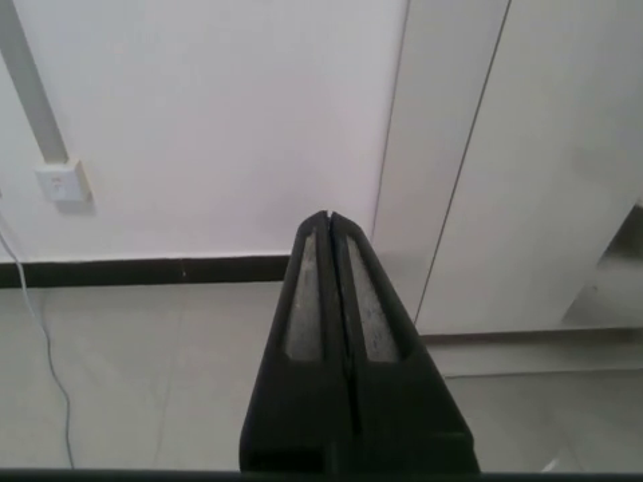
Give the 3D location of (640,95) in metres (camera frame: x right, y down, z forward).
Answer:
(0.285, -0.130, 0.404)

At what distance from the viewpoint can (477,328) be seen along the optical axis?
0.61m

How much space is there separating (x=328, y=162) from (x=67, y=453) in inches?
21.89

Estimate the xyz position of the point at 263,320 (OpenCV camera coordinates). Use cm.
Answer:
(-10.1, 13.6, 73.7)

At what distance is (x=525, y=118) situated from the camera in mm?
402

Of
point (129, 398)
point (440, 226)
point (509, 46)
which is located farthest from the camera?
point (129, 398)

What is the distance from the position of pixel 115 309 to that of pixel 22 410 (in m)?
0.20

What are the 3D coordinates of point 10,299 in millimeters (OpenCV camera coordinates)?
(-550, 103, 722)

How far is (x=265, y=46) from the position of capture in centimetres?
55.5

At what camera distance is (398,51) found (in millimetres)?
577

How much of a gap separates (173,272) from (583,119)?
0.63 metres

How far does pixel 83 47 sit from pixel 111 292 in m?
0.41

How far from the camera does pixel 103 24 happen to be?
0.51 meters

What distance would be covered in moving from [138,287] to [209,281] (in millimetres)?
129

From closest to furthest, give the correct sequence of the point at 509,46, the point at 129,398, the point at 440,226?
the point at 509,46
the point at 440,226
the point at 129,398

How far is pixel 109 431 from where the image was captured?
1.930 feet

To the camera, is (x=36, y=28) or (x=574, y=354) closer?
(x=36, y=28)

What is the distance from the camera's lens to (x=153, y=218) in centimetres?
68.9

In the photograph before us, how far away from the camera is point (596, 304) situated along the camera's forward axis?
2.184 feet

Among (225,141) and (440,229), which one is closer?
(440,229)

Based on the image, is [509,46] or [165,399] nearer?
[509,46]

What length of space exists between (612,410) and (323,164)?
23.12 inches

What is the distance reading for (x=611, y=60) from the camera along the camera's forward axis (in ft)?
1.24
